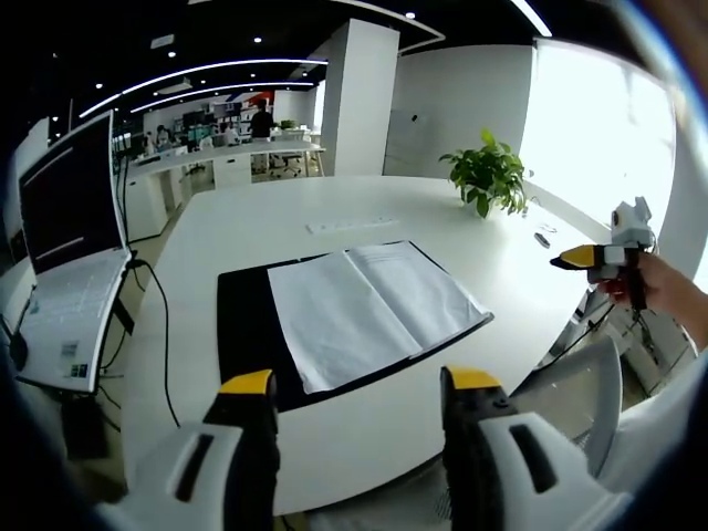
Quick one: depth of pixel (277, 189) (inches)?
I'd say 37.1 inches.
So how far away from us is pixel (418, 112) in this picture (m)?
Around 2.888 meters.
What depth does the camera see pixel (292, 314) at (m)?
0.382 meters from the camera.
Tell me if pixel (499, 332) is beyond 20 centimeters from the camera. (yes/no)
yes
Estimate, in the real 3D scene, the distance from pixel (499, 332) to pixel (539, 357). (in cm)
approx 10.6 centimeters
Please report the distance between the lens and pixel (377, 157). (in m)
I'd estimate 3.046 meters.
